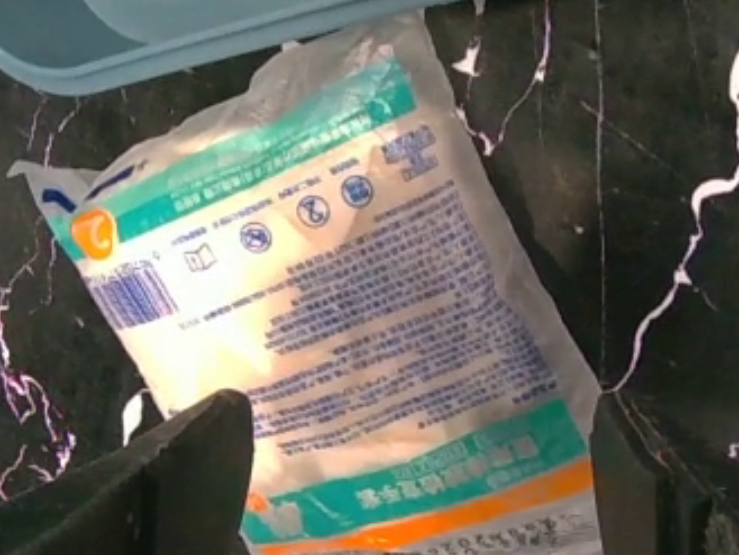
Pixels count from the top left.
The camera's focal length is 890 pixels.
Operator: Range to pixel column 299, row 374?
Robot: It's about 164 millimeters away.
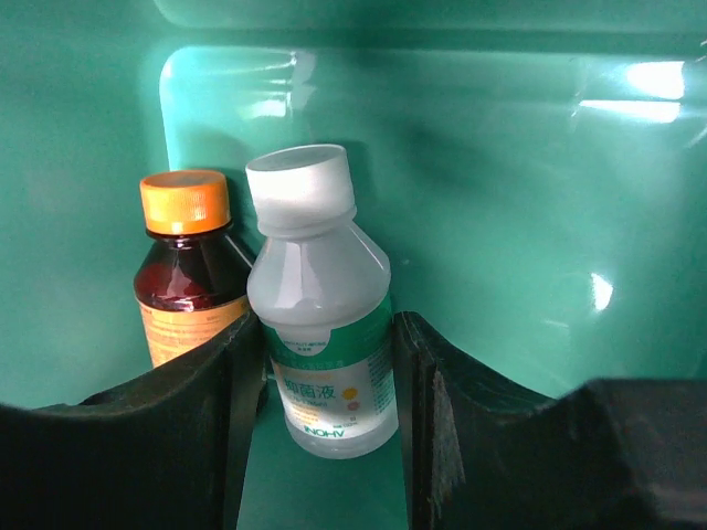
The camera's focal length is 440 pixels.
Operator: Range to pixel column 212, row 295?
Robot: It's about 149 millimeters away.
